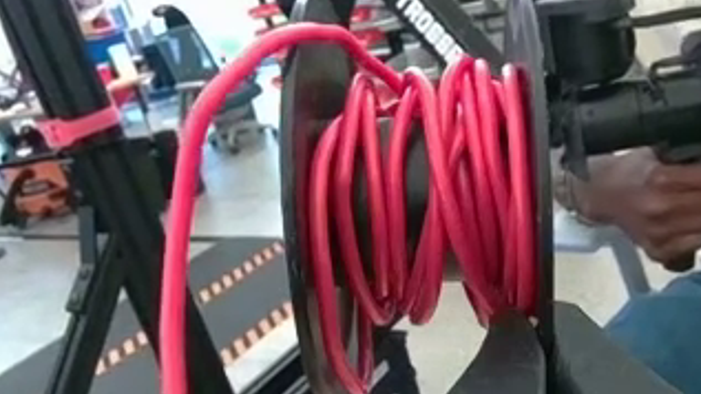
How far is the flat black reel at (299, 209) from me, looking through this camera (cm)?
about 11.2 centimeters
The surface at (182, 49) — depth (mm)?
about 5451 millimeters
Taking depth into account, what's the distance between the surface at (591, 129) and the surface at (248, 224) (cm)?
about 355.0 centimeters
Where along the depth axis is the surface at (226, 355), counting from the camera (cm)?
about 256.6 centimeters
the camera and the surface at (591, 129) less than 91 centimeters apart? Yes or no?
yes
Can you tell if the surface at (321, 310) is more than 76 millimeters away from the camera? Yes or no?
yes
